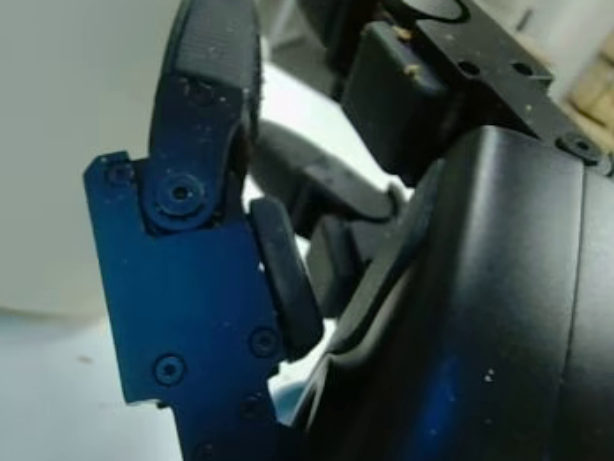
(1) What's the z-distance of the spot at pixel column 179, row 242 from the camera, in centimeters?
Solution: Approximately 7.6 cm
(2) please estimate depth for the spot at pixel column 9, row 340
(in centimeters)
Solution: Approximately 23.5 cm
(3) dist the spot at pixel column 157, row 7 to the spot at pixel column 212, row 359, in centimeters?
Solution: Approximately 14.2 cm
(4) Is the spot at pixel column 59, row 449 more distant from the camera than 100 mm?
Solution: Yes
